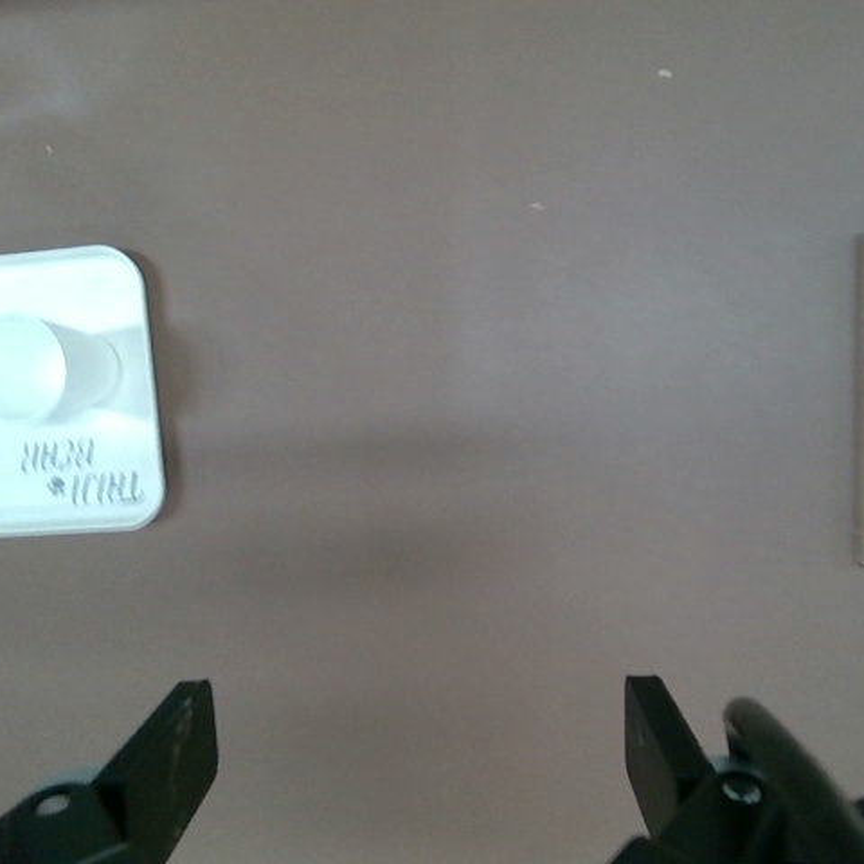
Which way should I jog the tool to line it up with the cup near 35,369, left or right?
Answer: Easy: left.
how far do the fingers have to go forward to get to the cup near 35,369
(in inches)
Answer: Still 12.7 inches.
What vertical jog, in the end effector's frame, puts the fingertips in line with the cup near 35,369 in inches?
Answer: Move 2.7 inches up.
